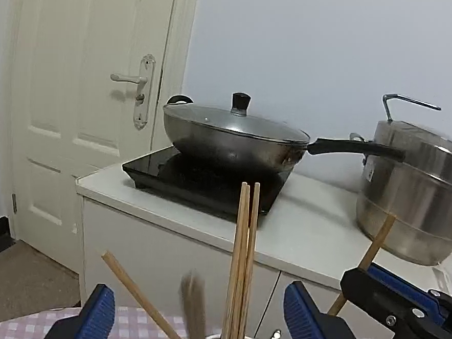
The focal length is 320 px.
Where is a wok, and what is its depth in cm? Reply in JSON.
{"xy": [233, 137], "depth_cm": 53.8}
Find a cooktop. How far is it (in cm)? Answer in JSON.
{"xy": [156, 171], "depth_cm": 58.4}
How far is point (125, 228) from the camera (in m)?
0.554
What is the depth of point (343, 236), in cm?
56.4
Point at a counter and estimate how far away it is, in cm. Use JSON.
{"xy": [310, 234], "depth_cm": 54.7}
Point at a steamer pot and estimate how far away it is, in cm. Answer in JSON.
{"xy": [422, 194], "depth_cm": 46.0}
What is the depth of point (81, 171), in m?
1.230
